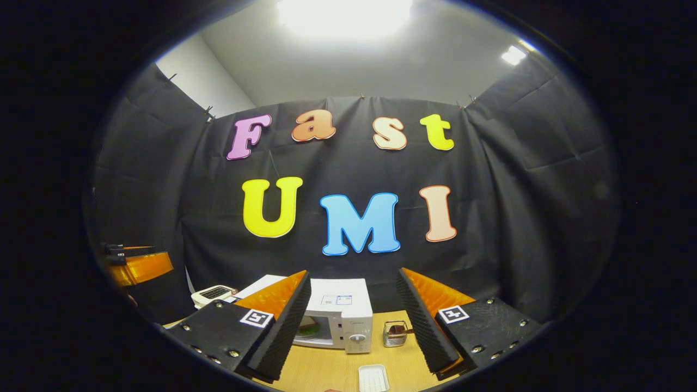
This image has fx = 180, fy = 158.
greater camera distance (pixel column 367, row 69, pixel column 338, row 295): Pixel column 367, row 69.
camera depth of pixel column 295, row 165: 774 mm.
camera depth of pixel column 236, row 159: 767 mm.
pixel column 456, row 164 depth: 801 mm.
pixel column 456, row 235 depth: 720 mm.
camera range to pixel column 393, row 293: 668 mm.
